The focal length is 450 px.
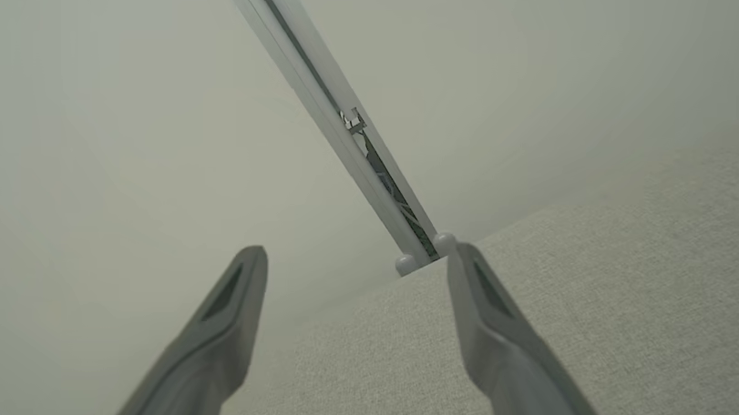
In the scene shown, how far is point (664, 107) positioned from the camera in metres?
0.681

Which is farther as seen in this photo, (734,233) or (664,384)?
(734,233)

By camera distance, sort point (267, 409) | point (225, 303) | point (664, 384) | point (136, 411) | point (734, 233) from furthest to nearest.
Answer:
point (267, 409) > point (734, 233) > point (664, 384) > point (225, 303) > point (136, 411)

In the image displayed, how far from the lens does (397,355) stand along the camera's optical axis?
368mm

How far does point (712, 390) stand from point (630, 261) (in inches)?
4.61

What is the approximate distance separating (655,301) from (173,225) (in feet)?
2.310

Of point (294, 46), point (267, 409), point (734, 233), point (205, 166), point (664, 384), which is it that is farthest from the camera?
point (205, 166)

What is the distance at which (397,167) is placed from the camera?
28.73 inches

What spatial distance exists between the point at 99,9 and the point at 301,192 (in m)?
0.391

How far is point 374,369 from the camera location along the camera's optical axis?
1.204 ft

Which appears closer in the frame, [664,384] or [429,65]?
[664,384]

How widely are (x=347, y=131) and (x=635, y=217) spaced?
44.2 cm

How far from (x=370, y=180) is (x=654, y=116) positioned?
0.438 meters

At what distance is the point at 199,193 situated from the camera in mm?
738

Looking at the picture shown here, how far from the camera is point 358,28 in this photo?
25.24 inches

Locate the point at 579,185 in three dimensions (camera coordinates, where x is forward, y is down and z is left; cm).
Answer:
(72.8, -3.5, -33.1)

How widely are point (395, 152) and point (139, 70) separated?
0.406 metres

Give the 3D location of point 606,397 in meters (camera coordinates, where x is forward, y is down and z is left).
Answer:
(0.247, 0.104, -0.129)

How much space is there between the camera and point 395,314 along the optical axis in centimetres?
42.6

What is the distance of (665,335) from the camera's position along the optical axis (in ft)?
0.857

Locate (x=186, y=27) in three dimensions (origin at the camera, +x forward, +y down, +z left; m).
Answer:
(0.637, -0.257, 0.263)

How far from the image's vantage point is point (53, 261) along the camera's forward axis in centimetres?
78.6

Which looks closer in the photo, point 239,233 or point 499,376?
point 499,376
